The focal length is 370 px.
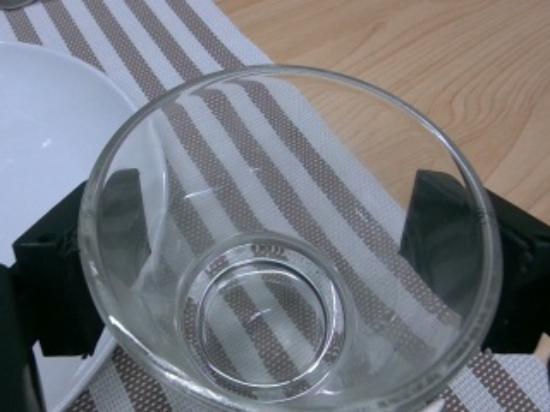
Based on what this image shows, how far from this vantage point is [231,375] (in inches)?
5.05

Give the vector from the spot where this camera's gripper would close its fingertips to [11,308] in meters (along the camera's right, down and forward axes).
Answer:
(-0.042, 0.022, -0.049)

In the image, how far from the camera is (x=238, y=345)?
135 millimetres

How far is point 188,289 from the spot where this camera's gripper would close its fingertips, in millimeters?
55

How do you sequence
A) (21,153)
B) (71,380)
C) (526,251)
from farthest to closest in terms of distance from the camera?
1. (21,153)
2. (71,380)
3. (526,251)

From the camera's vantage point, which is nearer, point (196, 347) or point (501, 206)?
point (501, 206)

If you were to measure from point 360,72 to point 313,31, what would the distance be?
43 millimetres

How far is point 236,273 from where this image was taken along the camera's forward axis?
0.148 metres

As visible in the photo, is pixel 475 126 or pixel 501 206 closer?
pixel 501 206

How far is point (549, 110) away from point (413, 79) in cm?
7.6

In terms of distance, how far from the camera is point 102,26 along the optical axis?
0.222 m

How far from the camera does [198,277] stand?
14.0 centimetres

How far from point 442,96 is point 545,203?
7.7cm

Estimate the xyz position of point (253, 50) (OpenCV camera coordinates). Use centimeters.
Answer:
(-1.3, -9.3, 22.2)

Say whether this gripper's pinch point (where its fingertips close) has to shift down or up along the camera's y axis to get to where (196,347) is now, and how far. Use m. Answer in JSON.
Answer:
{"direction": "down", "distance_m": 0.055}

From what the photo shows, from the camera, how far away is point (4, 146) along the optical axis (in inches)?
6.77

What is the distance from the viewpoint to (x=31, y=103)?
181 millimetres

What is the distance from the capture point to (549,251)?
0.073 metres

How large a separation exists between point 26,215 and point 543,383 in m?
0.223

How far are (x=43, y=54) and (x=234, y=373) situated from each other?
0.591 ft

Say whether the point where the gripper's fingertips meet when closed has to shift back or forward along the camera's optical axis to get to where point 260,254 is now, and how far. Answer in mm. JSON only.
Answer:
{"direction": "forward", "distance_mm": 39}

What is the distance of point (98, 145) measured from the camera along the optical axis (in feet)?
0.565

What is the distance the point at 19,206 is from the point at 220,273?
97 mm

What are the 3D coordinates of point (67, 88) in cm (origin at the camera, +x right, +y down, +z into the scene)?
(-10.4, -5.9, 18.1)

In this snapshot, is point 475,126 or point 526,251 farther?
point 475,126

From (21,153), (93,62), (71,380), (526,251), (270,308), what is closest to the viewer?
(526,251)

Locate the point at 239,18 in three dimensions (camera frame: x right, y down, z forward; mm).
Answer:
(-23, -120, 236)
